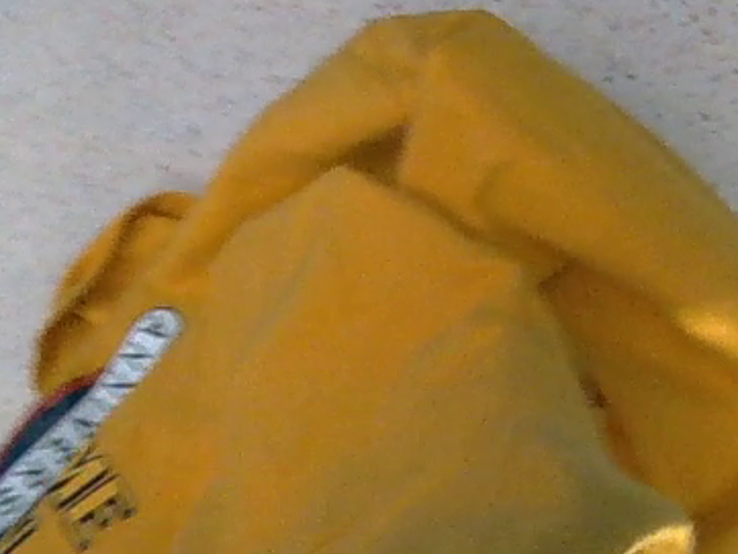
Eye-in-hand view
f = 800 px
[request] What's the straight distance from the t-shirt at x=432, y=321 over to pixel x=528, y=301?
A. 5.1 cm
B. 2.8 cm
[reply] B
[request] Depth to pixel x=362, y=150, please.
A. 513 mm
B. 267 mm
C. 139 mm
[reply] B
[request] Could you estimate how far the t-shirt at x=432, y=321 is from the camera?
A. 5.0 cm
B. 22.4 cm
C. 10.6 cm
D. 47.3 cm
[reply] B
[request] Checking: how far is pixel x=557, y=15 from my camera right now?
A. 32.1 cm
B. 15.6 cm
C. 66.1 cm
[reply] A
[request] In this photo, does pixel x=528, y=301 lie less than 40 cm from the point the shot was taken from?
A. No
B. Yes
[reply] B
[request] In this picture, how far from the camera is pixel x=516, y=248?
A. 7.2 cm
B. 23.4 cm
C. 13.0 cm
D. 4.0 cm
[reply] B
